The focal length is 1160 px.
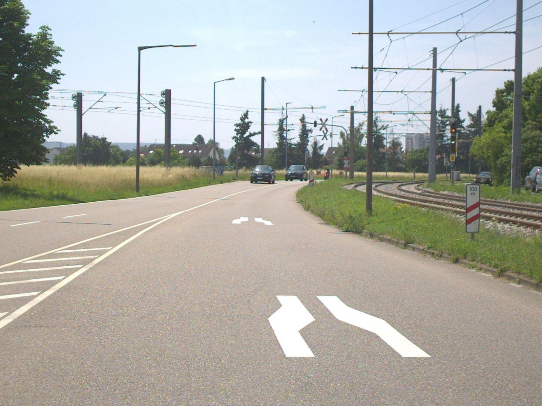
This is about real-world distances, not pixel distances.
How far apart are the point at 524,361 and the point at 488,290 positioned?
641 centimetres

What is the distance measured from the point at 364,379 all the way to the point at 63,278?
8566 millimetres

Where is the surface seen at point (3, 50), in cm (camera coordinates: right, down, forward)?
(-1229, -698, 5319)

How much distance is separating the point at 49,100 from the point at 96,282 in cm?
3834

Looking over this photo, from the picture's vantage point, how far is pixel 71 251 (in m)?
22.3

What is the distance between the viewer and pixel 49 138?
54755 millimetres

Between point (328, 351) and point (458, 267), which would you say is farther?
point (458, 267)

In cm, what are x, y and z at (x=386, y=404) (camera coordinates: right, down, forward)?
(79, 137, 793)

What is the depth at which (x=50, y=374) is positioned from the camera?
8942mm

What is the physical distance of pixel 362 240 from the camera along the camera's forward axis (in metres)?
28.8

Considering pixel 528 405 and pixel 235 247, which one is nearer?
pixel 528 405

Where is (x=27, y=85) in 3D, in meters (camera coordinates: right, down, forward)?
(-11.48, -5.53, 54.57)

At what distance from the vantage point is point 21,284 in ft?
52.5

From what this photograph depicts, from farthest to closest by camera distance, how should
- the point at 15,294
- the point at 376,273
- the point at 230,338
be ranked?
the point at 376,273 > the point at 15,294 > the point at 230,338

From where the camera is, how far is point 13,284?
15975 mm

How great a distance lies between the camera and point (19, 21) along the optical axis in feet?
174

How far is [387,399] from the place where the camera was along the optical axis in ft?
27.0

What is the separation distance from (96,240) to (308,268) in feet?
25.6

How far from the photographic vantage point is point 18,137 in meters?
53.3

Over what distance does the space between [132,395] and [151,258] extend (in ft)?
41.7

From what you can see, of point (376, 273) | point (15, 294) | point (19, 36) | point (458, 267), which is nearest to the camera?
point (15, 294)

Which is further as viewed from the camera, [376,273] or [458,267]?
[458,267]

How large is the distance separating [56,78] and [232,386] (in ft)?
154
